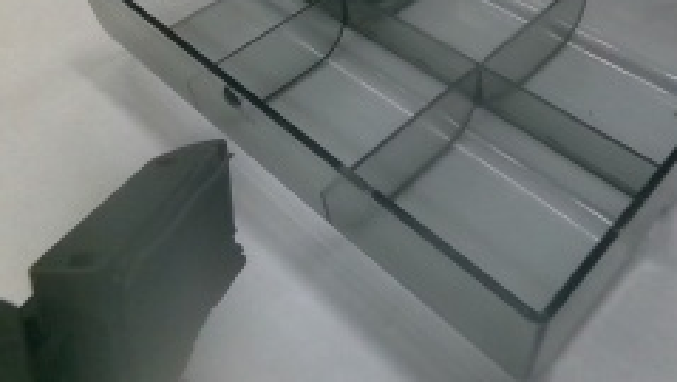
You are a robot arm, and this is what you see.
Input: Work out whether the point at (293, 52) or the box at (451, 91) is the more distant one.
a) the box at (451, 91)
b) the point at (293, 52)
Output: b) the point at (293, 52)
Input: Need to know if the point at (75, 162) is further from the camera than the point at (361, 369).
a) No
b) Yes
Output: b) Yes
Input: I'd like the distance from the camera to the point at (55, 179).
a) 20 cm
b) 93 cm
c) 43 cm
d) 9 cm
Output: a) 20 cm
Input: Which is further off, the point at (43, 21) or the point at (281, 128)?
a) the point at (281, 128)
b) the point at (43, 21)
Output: b) the point at (43, 21)
